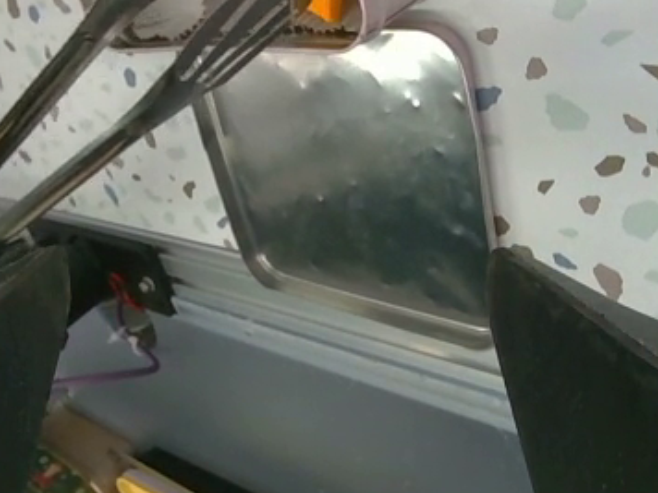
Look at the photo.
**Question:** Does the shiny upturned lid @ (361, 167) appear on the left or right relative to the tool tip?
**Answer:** right

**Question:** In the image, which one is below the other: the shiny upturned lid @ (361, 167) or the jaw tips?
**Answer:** the jaw tips

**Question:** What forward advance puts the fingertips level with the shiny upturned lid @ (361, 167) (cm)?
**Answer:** about 17.5 cm

